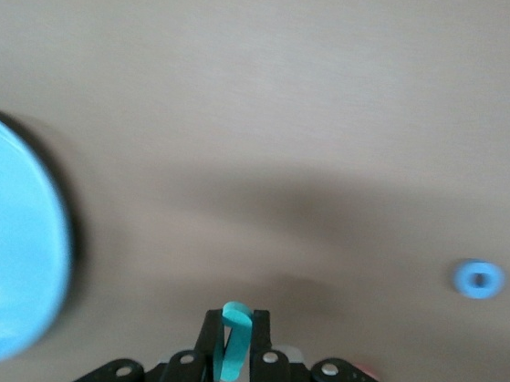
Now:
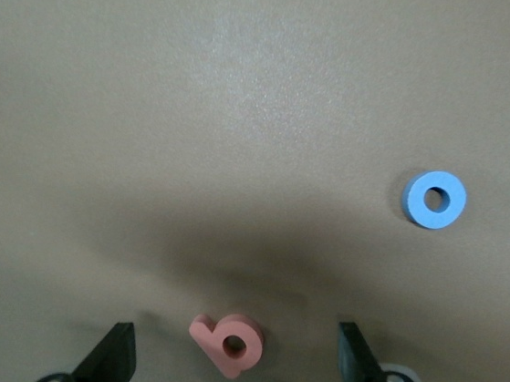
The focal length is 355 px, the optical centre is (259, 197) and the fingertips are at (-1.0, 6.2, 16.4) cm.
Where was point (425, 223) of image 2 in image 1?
[467, 294]
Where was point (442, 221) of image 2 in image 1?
[480, 294]
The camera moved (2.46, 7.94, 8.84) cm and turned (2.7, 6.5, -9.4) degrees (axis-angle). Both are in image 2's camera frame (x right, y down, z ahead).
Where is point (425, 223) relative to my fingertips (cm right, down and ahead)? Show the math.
In image 1: (467, 294)
Lens distortion: small
With the camera's turn undone = (467, 294) rotated by (-2.7, -6.5, 9.4) degrees = (400, 335)
Parallax in y = 335 - 223 = 112 px
Pixels from centre = 335 - 197 = 138 px
Depth = (focal length · move down - pixels from centre · move ahead) / parallax = (355 · 7.94 - 138 · 8.84) / 112 = (2818.7 - 1219.92) / 112 = 1598.78 / 112 = 14.3 cm
Right of the camera = (x - centre x) · depth / focal length = (425 - 259) · 14.3 / 355 = 6.7 cm
Down from the camera = (y - centre y) · depth / focal length = (223 - 197) · 14.3 / 355 = 1.0 cm
Offset = (right, down, depth) - fingertips = (6.7, 1.0, 14.3) - (-1.0, 6.2, 16.4) = (7.7, -5.2, -2.1) cm
Between the fingers? no
